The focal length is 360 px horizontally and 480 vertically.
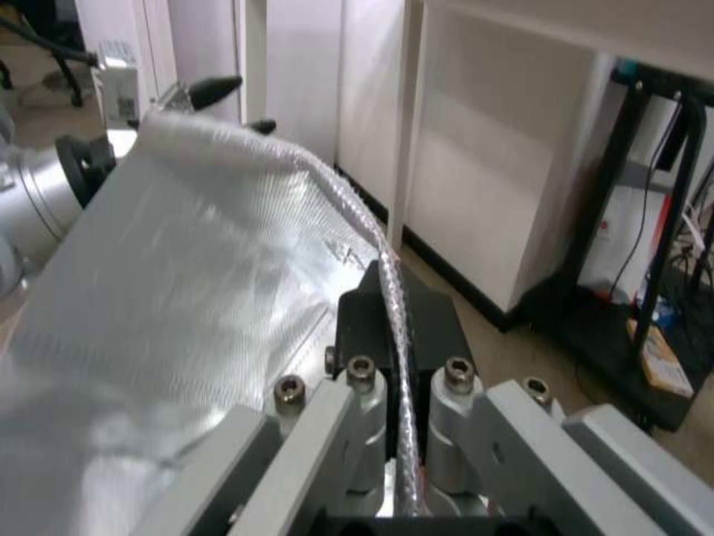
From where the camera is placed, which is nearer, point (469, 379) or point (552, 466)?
point (552, 466)

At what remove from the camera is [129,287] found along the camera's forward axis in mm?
180

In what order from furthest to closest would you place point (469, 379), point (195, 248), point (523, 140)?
point (523, 140), point (195, 248), point (469, 379)

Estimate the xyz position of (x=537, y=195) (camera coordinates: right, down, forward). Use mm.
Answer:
(459, -141, 923)

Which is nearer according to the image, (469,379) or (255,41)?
(469,379)

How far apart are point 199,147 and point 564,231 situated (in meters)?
1.16

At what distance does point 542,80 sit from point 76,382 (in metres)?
0.96

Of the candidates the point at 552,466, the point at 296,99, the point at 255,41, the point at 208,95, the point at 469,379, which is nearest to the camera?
the point at 552,466

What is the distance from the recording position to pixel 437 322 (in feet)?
0.37

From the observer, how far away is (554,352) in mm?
1062

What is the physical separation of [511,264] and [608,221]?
10.46 inches

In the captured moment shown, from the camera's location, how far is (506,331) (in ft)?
3.61

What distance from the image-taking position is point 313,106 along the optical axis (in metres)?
1.41

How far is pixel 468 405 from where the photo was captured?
0.09 metres

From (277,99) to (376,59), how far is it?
14.78 inches

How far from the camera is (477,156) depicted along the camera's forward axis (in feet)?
3.41

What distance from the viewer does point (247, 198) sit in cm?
16.9

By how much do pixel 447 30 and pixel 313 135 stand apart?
24.81 inches

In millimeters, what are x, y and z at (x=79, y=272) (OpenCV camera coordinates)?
(-132, 1, 169)

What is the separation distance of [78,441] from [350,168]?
1435 millimetres

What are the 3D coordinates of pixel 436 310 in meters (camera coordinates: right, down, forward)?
(0.026, 0.010, 0.118)

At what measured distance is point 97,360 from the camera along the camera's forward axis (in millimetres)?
181

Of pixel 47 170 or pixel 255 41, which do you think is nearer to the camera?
pixel 47 170
